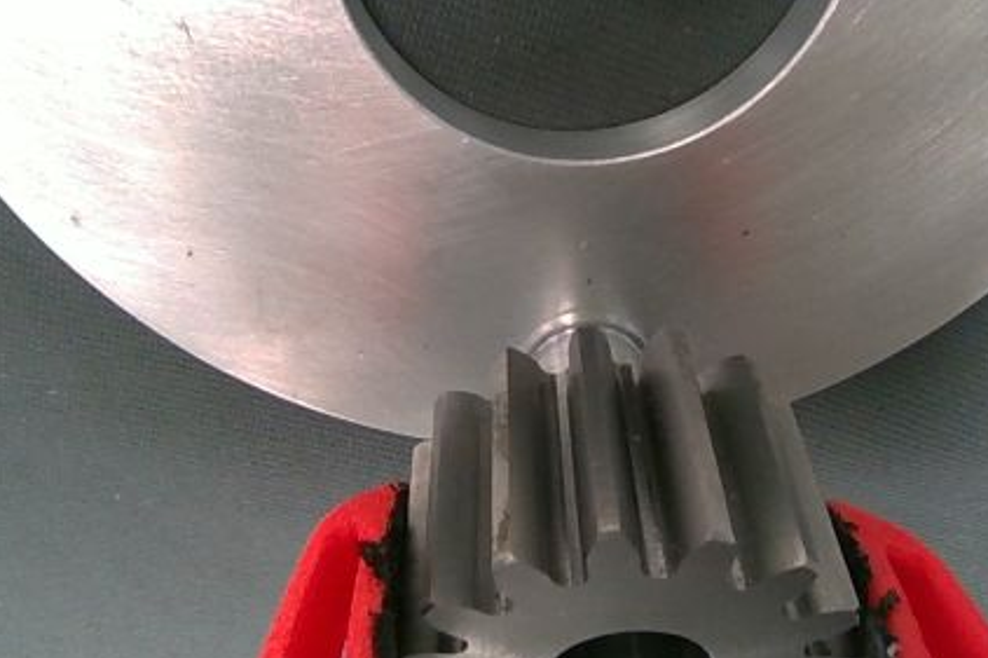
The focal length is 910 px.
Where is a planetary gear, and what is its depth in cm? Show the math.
Pixel: (628, 614)
Opposite edges: (410, 542), (838, 550)
Apparent size = √((838 - 410)² + (550 - 542)²) = 428 px
Physical size ≈ 3.7 cm
Distance = focal length · physical size / apparent size = 910 · 3.7 / 428 = 7.9 cm
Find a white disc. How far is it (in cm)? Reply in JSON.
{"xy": [118, 183], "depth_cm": 9.4}
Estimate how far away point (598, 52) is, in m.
0.097
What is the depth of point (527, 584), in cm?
7.2
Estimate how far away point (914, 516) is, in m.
0.147
